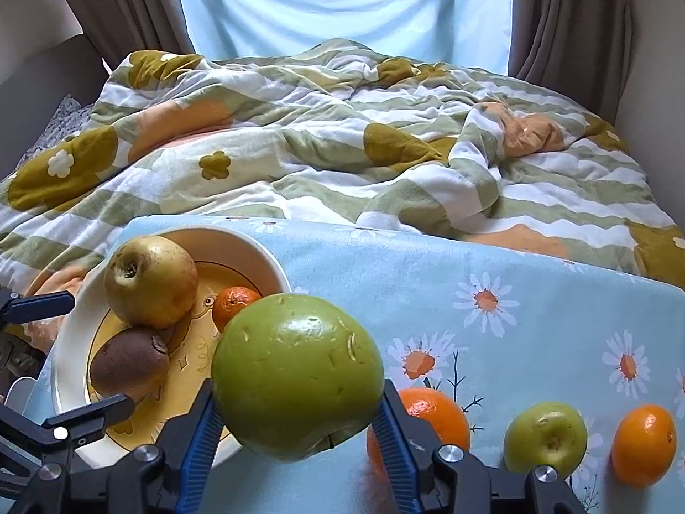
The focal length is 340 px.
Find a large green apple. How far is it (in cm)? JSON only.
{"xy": [296, 369], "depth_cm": 8.4}
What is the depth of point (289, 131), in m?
0.623
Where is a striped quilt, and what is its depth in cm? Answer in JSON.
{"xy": [339, 132], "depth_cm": 59.6}
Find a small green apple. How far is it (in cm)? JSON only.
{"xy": [548, 432], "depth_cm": 13.2}
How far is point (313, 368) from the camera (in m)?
0.084
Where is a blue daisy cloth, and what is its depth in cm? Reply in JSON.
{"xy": [502, 330], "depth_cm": 21.2}
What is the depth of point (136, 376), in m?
0.201
